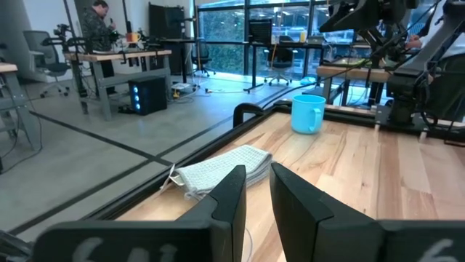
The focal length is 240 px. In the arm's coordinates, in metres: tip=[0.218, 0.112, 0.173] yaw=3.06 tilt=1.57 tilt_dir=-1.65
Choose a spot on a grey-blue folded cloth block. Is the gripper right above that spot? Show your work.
Grey-blue folded cloth block: at (217, 171)
Spot straight below the gripper: below the image
Error right in the image: about -0.040 m
Error up in the image: about 0.280 m
Image right, in the arm's axes = (cos(yaw), sin(yaw)) = (cos(3.06), sin(3.06)) = (-0.997, 0.082)
Image up, in the arm's axes = (-sin(yaw), cos(yaw)) = (-0.082, -0.997)
Move = error right * image right + error up * image up = -0.040 * (-0.997, 0.082) + 0.280 * (-0.082, -0.997) = (0.017, -0.282) m
New position = tip + move = (0.218, 0.112) + (0.017, -0.282) = (0.235, -0.170) m
Length of the move = sqrt(0.017^2 + (-0.282)^2) = 0.283 m
Lined up (within 0.02 m)? 0.283 >= 0.02, so no
